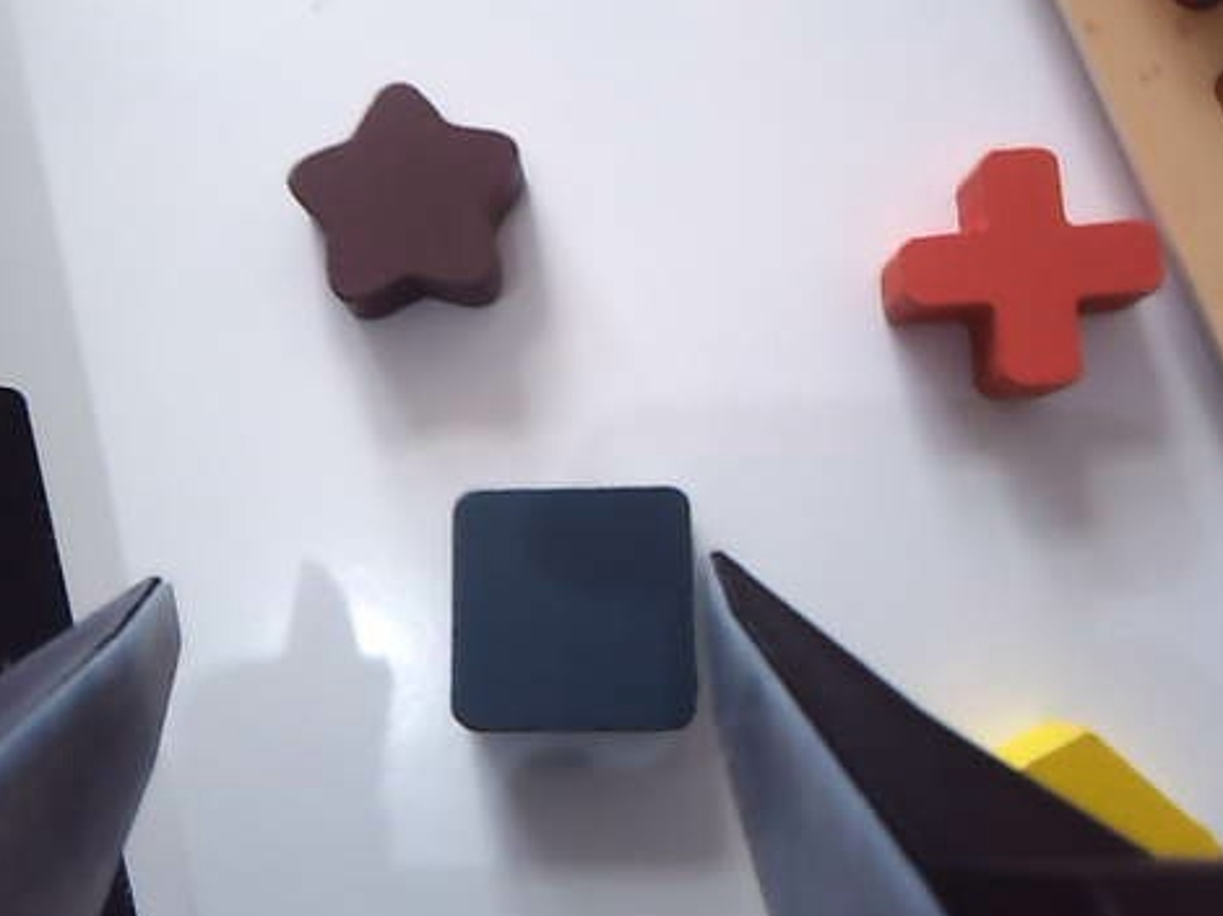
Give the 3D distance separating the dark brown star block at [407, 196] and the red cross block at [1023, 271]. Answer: 8.4 cm
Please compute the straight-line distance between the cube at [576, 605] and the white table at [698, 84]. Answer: 7.9 cm
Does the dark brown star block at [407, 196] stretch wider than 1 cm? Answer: yes
